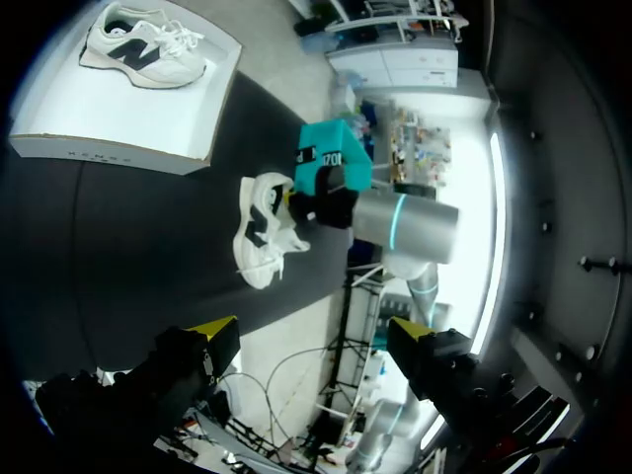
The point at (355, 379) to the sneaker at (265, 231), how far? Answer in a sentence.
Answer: It's about 3.97 m.
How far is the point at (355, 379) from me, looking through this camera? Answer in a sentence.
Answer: I'd say 3.28 m.
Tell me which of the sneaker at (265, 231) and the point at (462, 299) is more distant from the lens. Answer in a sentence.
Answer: The point at (462, 299), it's more distant.
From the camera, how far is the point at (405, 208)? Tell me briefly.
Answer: Maybe 0.30 m.
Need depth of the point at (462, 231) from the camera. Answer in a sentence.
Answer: It's 0.26 m away.
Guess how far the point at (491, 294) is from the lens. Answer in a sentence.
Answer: The camera is 2.21 m from the point at (491, 294).
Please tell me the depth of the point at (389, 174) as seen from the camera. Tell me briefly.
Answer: Roughly 2.76 m.
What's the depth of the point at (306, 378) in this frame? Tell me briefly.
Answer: 2.57 m, roughly.
